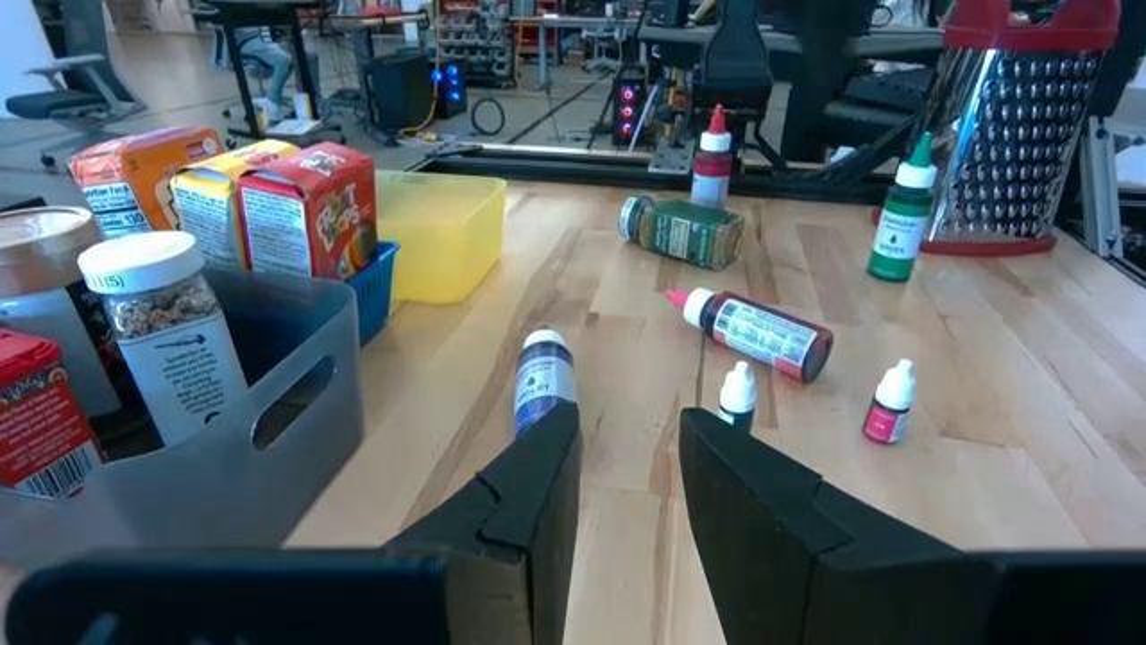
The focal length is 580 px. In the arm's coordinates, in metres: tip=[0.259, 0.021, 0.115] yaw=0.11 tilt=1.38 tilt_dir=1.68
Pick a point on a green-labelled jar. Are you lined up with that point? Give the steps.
Green-labelled jar: pixel (681, 230)
Spot straight below the gripper: below the picture
Gap right in the picture ~ 0.078 m
Gap up in the picture ~ 0.380 m
Picture right, in the arm's axes = (cos(yaw), sin(yaw)) = (cos(0.11), sin(0.11)) = (0.994, 0.110)
Picture up, in the arm's axes = (-sin(yaw), cos(yaw)) = (-0.110, 0.994)
Move = gap right * picture right + gap up * picture up = 0.078 * (0.994, 0.110) + 0.380 * (-0.110, 0.994) = (0.036, 0.386) m
New position = tip + move = (0.259, 0.021) + (0.036, 0.386) = (0.295, 0.407) m
Distance to move = sqrt(0.036**2 + 0.386**2) = 0.388 m
Lined up (within 0.02 m)? 0.388 >= 0.02, so no
